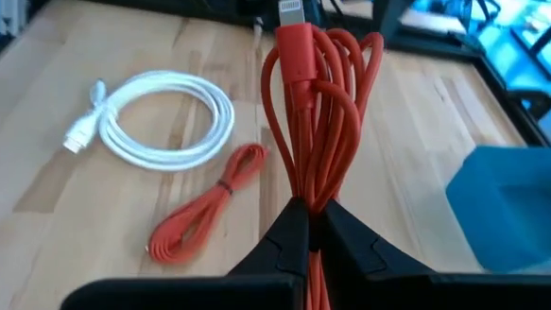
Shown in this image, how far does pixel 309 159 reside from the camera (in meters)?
0.093

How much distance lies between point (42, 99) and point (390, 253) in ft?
1.336

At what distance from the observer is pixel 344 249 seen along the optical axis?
0.068 metres

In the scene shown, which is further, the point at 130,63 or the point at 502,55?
the point at 502,55

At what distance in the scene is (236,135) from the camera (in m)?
0.361

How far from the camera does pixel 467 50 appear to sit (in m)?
0.564

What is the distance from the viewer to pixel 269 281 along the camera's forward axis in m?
0.035

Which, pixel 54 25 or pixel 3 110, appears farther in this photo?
pixel 54 25

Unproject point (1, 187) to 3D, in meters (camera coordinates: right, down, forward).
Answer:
(-0.243, 0.029, 0.277)

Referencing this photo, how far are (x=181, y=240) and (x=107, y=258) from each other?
0.060 m

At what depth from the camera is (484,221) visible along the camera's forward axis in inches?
11.84

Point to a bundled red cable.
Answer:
[315,110]

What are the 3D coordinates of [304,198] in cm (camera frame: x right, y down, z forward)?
(0.9, 1.4, 9.7)

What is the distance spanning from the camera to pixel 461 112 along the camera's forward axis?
46.9 centimetres

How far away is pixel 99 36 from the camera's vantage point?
0.430m

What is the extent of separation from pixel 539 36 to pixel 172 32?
372.7 centimetres

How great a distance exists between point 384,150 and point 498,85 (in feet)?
0.991

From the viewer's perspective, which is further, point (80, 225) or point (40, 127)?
point (40, 127)
